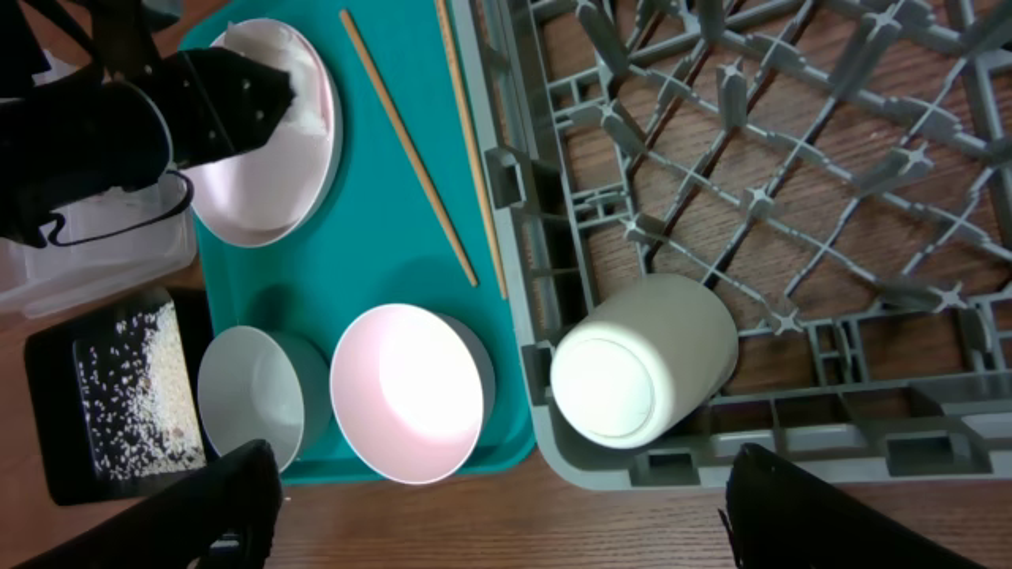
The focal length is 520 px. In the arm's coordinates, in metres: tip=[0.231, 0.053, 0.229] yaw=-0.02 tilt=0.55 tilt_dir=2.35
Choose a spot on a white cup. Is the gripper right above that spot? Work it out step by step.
White cup: at (644, 361)
Where the gripper would land: (623, 354)
Offset right in the image ≈ 0.009 m
Offset up in the image ≈ -0.003 m
Image right, in the arm's axes = (cos(yaw), sin(yaw)) = (cos(-0.02), sin(-0.02)) = (1.000, -0.020)
Image up, in the arm's axes = (-sin(yaw), cos(yaw)) = (0.020, 1.000)
Move = offset right × image right + offset up × image up = 0.009 × (1.000, -0.020) + (-0.003) × (0.020, 1.000) = (0.009, -0.003) m
Goal = tip + move = (0.231, 0.053) + (0.009, -0.003) = (0.240, 0.050) m
Distance to move = √(0.009² + (-0.003)²) = 0.009 m
Lined up (within 0.02 m)? 0.009 < 0.02, so yes
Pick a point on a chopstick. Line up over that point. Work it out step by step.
Chopstick: at (405, 139)
Where the gripper would land: (623, 354)
Offset right in the image ≈ -0.184 m
Offset up in the image ≈ 0.123 m
Image right, in the arm's axes = (cos(yaw), sin(yaw)) = (cos(-0.02), sin(-0.02)) = (1.000, -0.020)
Image up, in the arm's axes = (-sin(yaw), cos(yaw)) = (0.020, 1.000)
Move = offset right × image right + offset up × image up = -0.184 × (1.000, -0.020) + 0.123 × (0.020, 1.000) = (-0.182, 0.127) m
Goal = tip + move = (0.231, 0.053) + (-0.182, 0.127) = (0.049, 0.180) m
Distance to move = √((-0.182)² + 0.127²) = 0.222 m
Already lined up (within 0.02 m)? 0.222 ≥ 0.02, so no
